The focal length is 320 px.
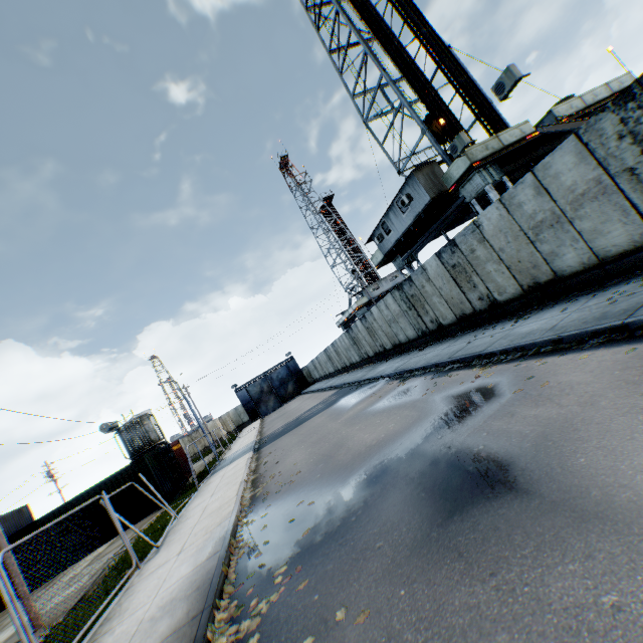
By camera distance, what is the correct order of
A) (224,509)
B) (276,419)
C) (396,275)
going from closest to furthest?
(224,509) < (276,419) < (396,275)

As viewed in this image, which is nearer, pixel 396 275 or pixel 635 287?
pixel 635 287

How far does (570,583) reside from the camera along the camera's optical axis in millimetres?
2258

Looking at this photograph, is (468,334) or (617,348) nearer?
(617,348)

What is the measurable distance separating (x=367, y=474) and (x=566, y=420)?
11.3 ft

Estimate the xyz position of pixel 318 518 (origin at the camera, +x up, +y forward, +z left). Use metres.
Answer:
(-3.39, 5.53, 0.04)

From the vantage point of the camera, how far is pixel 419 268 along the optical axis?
47.1 feet

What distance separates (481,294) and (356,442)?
7356mm

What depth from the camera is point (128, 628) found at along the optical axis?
533 centimetres

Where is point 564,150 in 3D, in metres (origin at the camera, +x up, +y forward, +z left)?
(3.97, 7.45, -5.62)

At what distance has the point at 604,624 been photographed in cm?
193

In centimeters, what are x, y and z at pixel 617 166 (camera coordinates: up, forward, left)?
(327, 677, -623)

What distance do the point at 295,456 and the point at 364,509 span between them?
21.9 ft

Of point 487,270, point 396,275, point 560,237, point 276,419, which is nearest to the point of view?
point 560,237

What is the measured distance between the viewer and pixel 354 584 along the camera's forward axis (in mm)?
3512

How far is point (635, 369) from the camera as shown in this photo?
423 cm

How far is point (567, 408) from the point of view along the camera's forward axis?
4.30 m

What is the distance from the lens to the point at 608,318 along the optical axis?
5.82 metres

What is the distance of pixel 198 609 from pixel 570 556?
4785 mm

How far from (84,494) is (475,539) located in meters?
21.8

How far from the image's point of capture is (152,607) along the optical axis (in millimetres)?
5570

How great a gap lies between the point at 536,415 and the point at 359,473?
3.37 metres

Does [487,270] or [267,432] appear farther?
[267,432]
